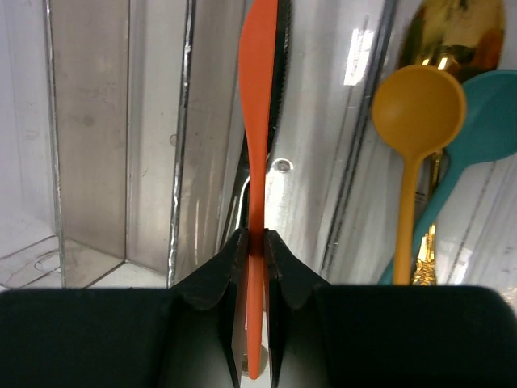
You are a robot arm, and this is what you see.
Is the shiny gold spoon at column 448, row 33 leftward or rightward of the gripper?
Right

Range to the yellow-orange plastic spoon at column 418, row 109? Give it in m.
0.151 meters

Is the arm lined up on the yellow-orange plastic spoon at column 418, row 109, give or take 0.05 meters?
No

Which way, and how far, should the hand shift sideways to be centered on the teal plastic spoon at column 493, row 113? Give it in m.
0.107 meters to the right

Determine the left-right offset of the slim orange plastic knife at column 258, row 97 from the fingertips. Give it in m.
0.001 meters to the right

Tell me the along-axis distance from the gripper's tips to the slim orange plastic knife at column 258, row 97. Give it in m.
0.029 meters

